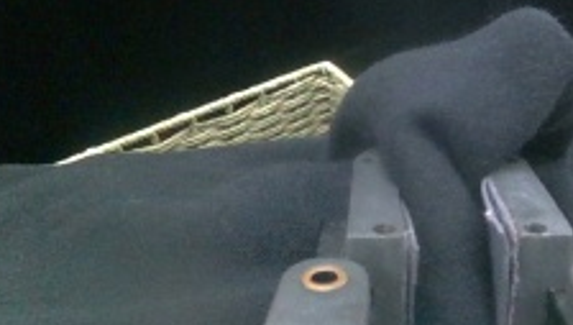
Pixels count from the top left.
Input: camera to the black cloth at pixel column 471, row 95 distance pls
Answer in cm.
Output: Roughly 9.2 cm
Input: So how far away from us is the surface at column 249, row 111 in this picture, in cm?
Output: Roughly 42.6 cm
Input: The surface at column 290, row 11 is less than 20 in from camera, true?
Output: Nope
